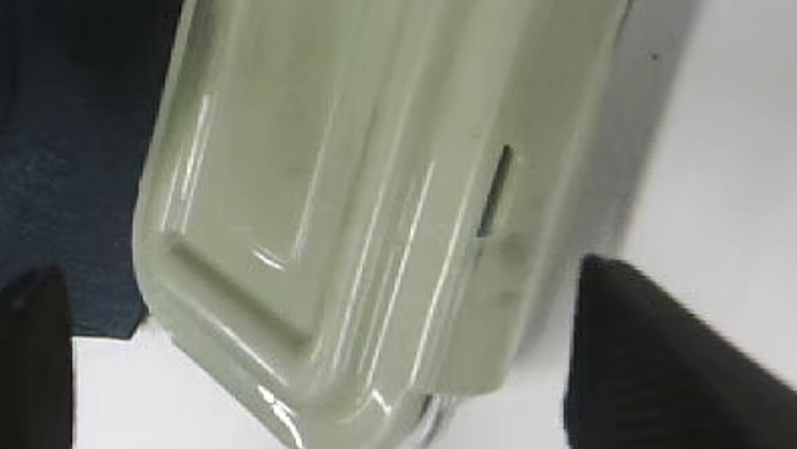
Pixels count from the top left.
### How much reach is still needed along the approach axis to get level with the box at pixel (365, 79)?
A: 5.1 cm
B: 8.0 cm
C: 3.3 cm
B: 8.0 cm

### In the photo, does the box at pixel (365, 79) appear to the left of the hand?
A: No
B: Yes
A: No

